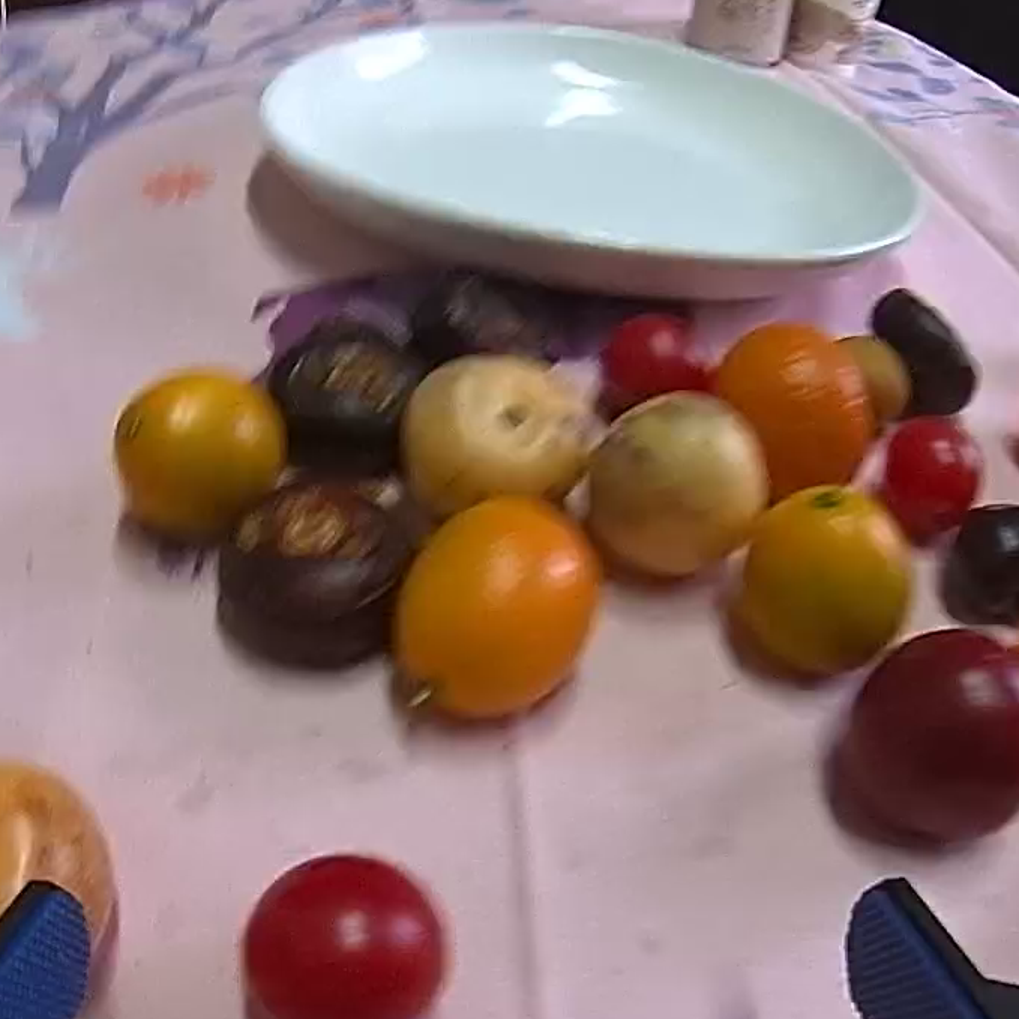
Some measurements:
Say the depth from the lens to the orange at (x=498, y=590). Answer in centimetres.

roughly 16.1 centimetres

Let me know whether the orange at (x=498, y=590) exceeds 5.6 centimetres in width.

no

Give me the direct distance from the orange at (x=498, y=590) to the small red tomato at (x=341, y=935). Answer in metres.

roughly 0.066 metres

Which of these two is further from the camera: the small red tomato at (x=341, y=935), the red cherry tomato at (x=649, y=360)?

the red cherry tomato

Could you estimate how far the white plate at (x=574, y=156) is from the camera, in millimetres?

roughly 342 millimetres

